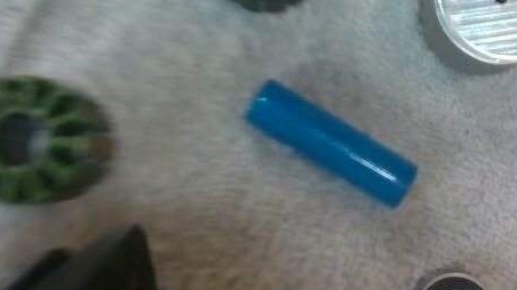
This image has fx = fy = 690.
- How wide do my fingers need to spread to hold the blue cylinder in inches?
- 0.7 in
- What's the z-distance of the silver disc from the camera in inches?
- 9.6 in
- Taking depth into account, what's the distance between the silver disc at pixel (499, 0) and the blue cylinder at pixel (331, 144) in inches?
- 3.0 in
- What's the end-to-end length of the blue cylinder in inches?
- 2.4 in
- Give me the depth of the blue cylinder. (in inches)
- 9.2 in
